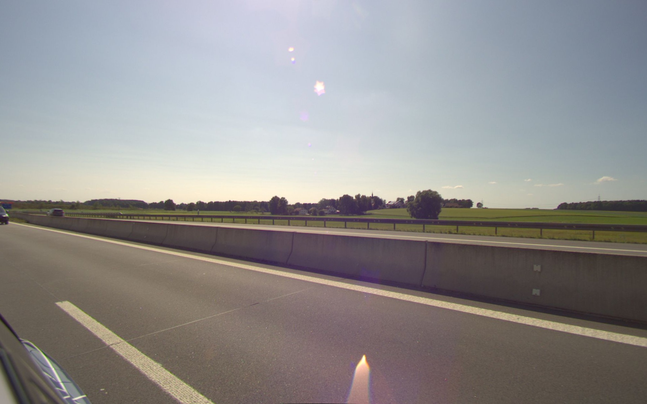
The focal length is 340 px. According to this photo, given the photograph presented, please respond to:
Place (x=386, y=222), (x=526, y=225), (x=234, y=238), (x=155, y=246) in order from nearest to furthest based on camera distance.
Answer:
(x=234, y=238)
(x=155, y=246)
(x=526, y=225)
(x=386, y=222)

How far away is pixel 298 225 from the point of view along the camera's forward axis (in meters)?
26.8

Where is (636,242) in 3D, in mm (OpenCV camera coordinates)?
(12973, 1652, 13702)

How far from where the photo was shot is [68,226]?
22734 millimetres

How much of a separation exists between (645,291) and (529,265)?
1.25 meters

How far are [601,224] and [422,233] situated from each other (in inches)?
313

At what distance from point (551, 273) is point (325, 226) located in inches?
827

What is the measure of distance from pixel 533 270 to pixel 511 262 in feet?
1.03

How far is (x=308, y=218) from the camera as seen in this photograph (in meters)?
26.3

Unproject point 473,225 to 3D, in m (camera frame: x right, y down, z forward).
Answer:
(8.39, 1.27, 18.18)

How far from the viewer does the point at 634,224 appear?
45.8 feet

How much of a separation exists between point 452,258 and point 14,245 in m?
16.8

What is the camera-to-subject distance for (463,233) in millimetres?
18414

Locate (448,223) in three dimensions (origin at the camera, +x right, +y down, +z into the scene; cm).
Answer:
(737, 123, 1908)

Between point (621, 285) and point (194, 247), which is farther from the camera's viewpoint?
point (194, 247)

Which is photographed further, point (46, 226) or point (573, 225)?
point (46, 226)

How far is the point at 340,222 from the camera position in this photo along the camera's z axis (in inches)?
950

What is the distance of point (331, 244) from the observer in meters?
7.54

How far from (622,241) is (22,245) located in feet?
81.7

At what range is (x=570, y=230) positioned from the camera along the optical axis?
50.8ft

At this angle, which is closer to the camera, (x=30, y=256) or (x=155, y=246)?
(x=30, y=256)

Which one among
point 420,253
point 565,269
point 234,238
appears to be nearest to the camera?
point 565,269

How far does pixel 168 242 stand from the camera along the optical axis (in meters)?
12.6
